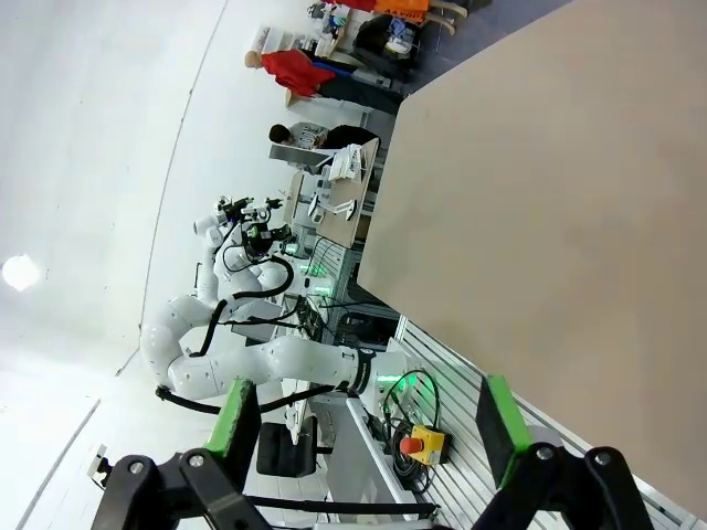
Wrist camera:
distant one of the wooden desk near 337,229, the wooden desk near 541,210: The wooden desk near 337,229
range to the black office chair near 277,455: 2.671 m
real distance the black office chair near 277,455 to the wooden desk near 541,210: 2.722 m
